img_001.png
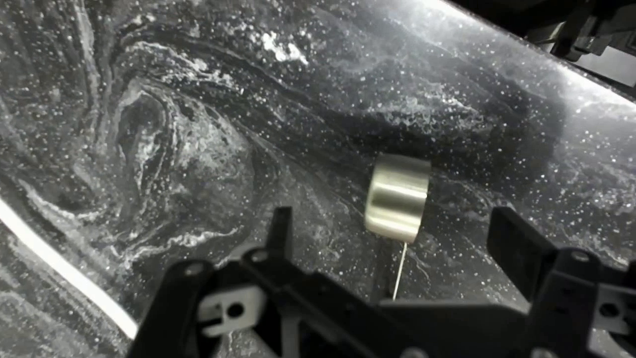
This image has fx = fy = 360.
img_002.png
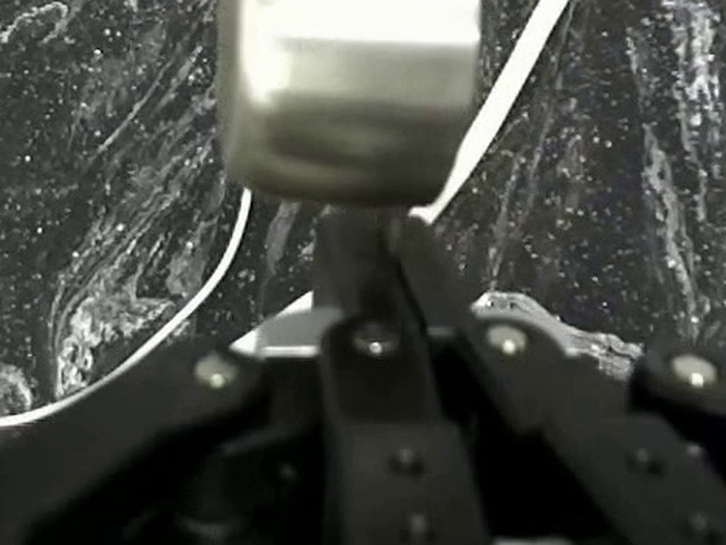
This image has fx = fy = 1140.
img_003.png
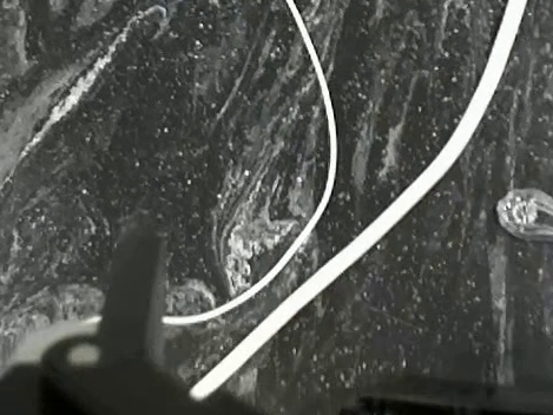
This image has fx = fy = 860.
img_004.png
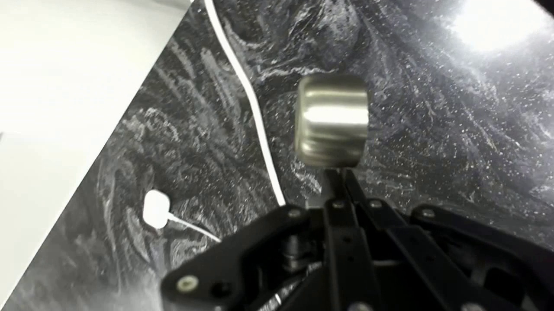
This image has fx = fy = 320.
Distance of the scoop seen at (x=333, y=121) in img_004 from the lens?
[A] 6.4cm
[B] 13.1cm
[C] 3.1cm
B

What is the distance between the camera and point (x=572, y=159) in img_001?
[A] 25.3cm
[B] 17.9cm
B

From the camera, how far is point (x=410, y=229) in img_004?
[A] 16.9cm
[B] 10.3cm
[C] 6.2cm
B

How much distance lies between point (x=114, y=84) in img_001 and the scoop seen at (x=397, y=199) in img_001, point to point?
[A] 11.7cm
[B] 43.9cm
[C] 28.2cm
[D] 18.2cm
D

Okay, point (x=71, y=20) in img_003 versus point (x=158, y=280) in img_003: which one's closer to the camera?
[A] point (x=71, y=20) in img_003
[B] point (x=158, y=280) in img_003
B

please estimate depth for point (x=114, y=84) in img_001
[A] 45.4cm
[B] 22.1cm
B

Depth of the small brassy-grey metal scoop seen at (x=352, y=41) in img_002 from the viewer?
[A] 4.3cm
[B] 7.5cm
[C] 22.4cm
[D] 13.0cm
D

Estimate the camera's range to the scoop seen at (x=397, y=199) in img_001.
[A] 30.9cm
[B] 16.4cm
B

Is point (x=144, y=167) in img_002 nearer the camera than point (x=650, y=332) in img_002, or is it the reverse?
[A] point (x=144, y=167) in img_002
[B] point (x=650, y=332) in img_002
B

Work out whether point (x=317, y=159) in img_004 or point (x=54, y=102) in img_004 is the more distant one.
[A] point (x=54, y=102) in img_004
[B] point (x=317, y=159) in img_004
A

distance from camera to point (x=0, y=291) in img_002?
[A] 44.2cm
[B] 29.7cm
A

